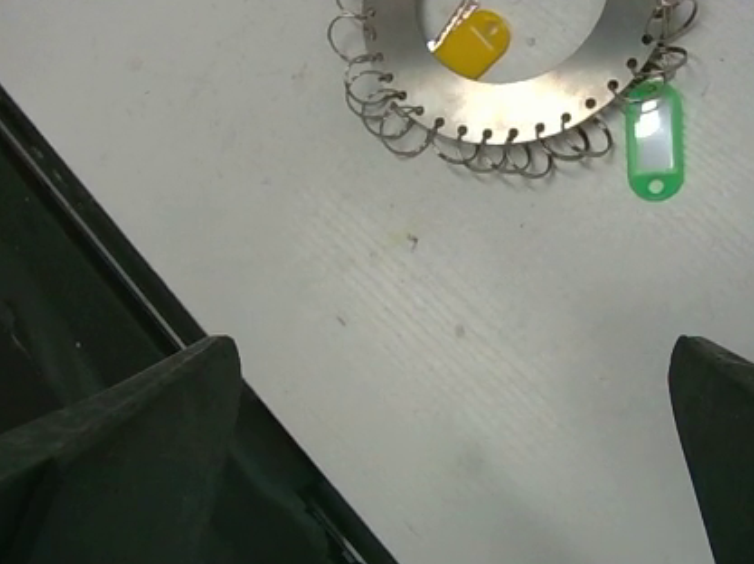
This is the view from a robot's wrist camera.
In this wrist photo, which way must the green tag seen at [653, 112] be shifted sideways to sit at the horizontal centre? Left
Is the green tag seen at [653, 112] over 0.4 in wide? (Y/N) Y
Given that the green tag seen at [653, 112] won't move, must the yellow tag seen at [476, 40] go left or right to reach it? Right
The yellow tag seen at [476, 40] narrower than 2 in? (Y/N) Y
